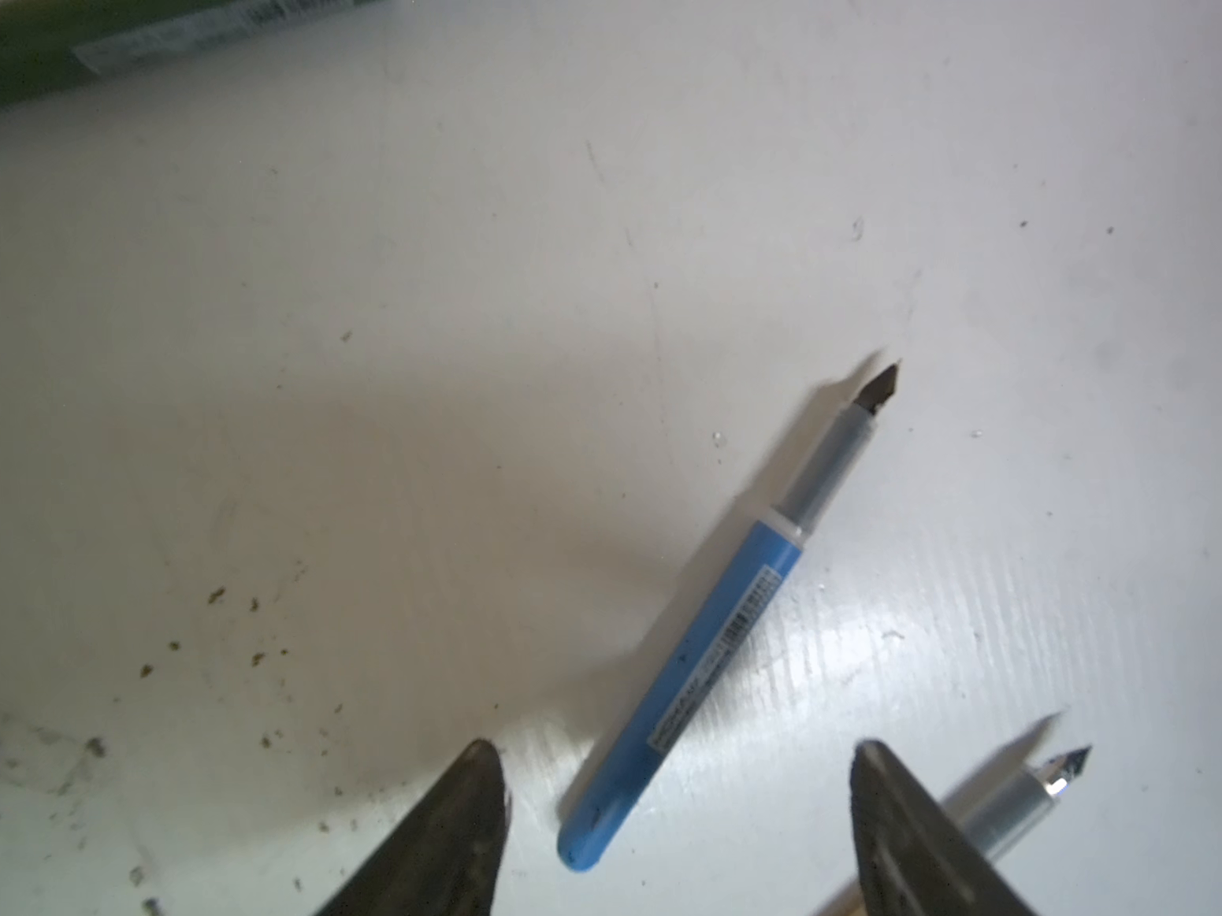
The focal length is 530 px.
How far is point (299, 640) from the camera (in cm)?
10.5
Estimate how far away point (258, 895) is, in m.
0.11
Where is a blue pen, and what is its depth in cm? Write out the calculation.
Location: (763, 562)
Opposite edges: (567, 865), (888, 367)
Size in pixels = sqrt((888 - 567)**2 + (865 - 367)**2) = 592 px
Actual size ~ 12.3 cm
Distance = focal length * actual size / size in pixels = 530 * 12.3 / 592 = 11.0 cm
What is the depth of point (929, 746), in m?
0.13
